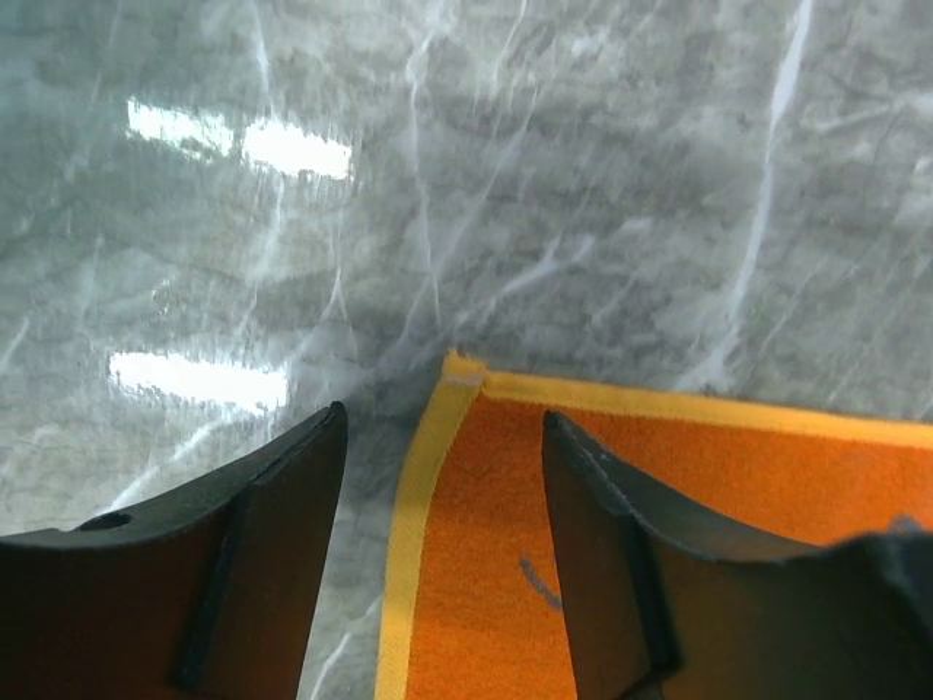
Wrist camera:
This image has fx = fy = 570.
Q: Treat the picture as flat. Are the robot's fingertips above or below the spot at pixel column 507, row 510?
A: Above.
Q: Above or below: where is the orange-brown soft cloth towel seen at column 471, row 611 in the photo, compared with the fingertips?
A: Below.
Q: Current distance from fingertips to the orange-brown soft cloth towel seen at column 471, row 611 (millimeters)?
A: 66 millimeters.
